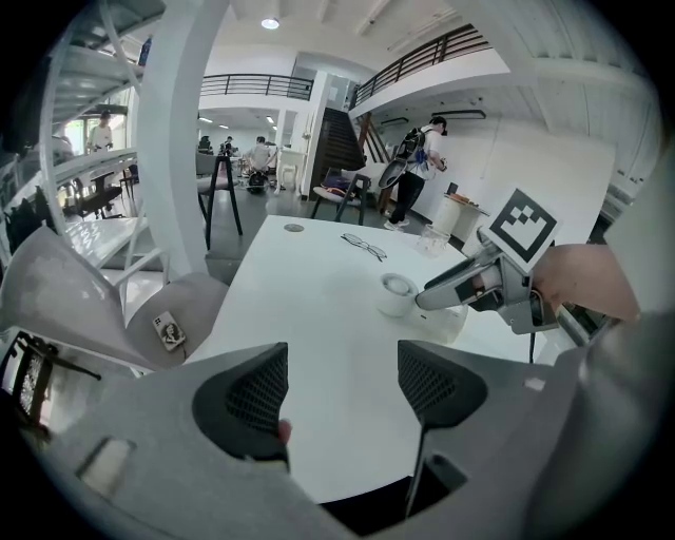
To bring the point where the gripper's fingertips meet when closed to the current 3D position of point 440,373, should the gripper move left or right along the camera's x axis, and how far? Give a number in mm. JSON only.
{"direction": "right", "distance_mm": 33}

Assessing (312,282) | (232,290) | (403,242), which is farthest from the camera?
(403,242)

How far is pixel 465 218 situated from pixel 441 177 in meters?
1.12

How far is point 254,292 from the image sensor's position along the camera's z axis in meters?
0.23

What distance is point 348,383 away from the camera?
0.15 meters

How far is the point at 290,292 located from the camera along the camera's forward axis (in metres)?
0.25

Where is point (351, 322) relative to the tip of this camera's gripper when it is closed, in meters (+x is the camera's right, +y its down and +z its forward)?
(0.008, 0.031, 0.114)

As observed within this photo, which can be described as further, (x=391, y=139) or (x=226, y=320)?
(x=391, y=139)

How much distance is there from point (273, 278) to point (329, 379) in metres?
0.18

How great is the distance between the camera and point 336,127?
3733mm

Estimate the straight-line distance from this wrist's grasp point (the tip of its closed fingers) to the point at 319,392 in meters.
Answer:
0.09

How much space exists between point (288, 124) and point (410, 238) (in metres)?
6.05

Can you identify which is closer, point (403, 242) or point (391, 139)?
point (403, 242)

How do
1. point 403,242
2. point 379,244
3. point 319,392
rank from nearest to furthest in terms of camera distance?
point 319,392 < point 379,244 < point 403,242

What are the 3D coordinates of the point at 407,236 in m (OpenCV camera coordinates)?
(0.266, -0.110, 0.602)

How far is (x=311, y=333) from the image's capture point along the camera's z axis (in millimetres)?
195

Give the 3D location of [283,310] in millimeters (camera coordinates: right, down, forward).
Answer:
(-82, 66, 215)

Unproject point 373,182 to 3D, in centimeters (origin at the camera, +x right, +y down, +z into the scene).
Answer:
(24.9, -61.5, 111.1)

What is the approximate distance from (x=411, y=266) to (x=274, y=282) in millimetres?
339

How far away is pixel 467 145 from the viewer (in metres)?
2.13

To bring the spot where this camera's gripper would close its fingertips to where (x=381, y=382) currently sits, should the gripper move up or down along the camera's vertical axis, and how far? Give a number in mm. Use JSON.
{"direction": "down", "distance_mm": 84}

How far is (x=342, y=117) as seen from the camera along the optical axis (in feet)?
13.17

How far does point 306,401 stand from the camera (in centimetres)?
12.7

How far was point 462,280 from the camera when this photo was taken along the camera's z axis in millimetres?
155

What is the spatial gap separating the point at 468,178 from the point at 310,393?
12.050 feet

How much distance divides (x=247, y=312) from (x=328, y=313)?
11.6 cm

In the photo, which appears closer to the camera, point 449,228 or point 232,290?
point 232,290
